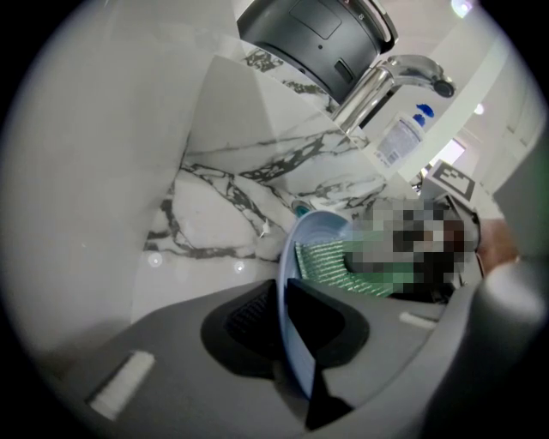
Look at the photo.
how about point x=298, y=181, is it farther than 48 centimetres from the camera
no
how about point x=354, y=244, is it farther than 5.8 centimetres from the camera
yes
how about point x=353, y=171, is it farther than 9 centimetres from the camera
yes
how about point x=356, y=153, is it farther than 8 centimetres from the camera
yes
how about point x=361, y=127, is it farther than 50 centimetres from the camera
no
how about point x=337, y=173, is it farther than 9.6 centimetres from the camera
yes
